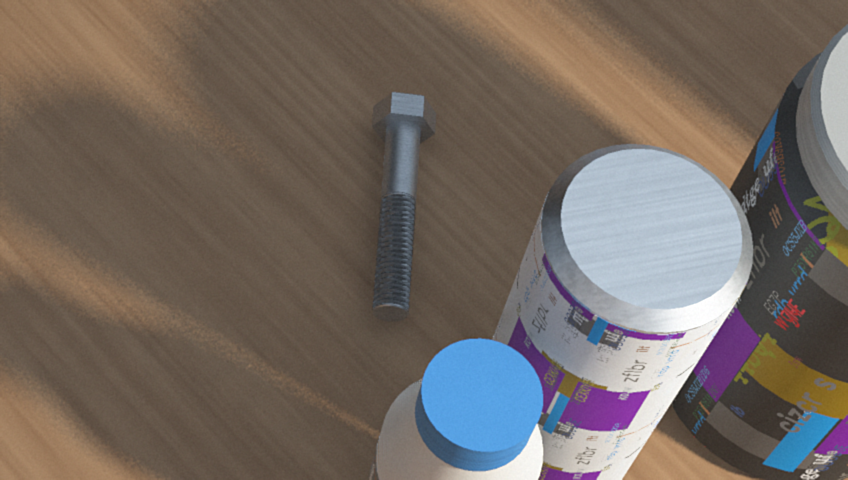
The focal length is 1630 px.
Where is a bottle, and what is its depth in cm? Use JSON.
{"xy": [465, 419], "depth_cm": 39.3}
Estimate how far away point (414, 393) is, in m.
0.418
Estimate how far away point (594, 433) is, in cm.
44.0
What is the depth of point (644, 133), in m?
0.575
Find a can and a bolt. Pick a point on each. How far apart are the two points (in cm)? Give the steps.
Can: pixel (622, 299), depth ≈ 38.5 cm
Bolt: pixel (398, 197), depth ≈ 53.2 cm
Difference across the image ≈ 6.2 cm
Depth difference = 53.2 − 38.5 = 14.7 cm
Distance = √(difference across the image² + depth difference²) = √(6.2² + 14.7²) = 16.0 cm
